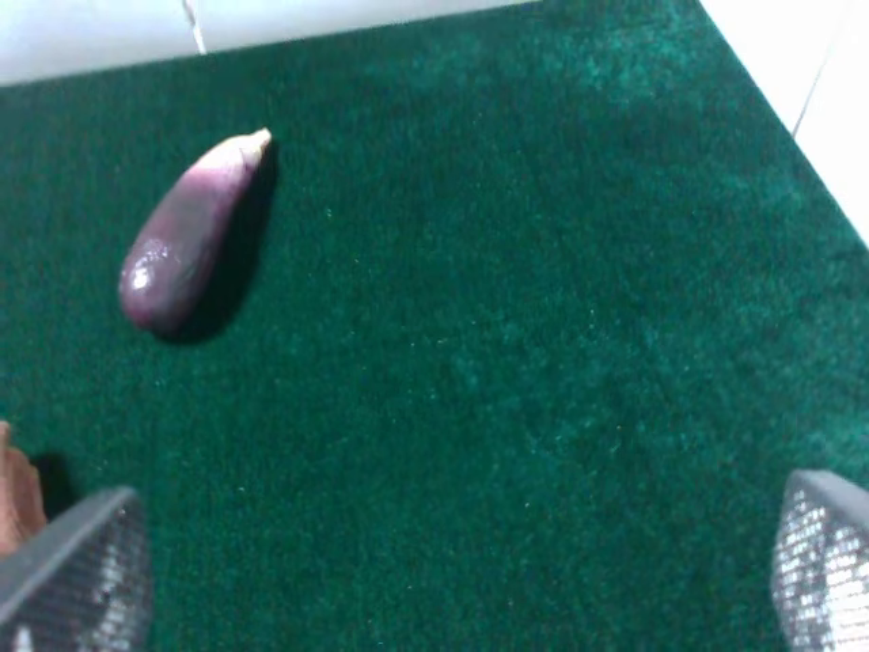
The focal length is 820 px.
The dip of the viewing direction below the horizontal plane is 54°.
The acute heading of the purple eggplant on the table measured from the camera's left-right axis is 77°.
